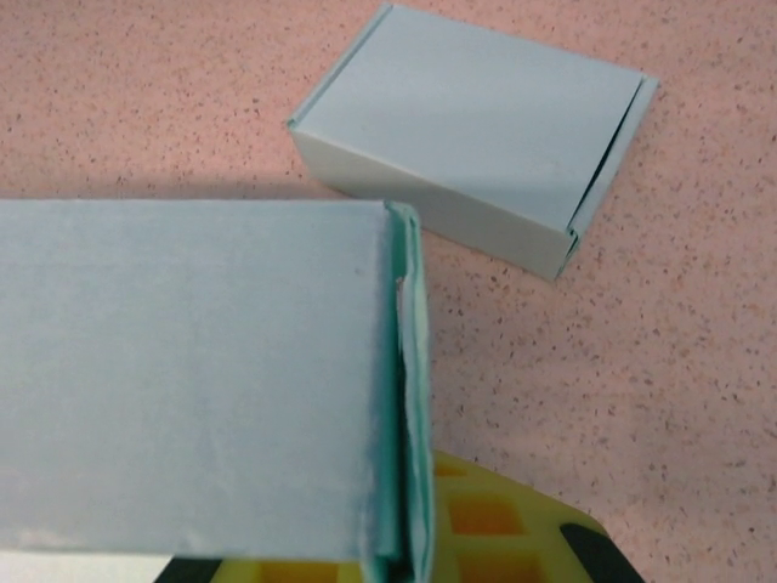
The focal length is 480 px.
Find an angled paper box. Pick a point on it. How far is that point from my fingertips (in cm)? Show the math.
Where the fingertips would meet: pixel (397, 473), depth: about 9.3 cm
Angled paper box: pixel (498, 132), depth: about 22.1 cm
Forward = object depth - fingertip depth = 22.1 - 9.3 = 12.8 cm
Right of the fingertips: about 4.9 cm
Down from the fingertips: about -11.1 cm
Total distance = sqrt(forward^2 + right^2 + down^2) = sqrt(12.8^2 + 4.9^2 + (-11.1)^2) = 17.6 cm
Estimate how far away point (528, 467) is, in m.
0.199
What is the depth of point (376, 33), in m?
0.260
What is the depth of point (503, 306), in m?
0.230
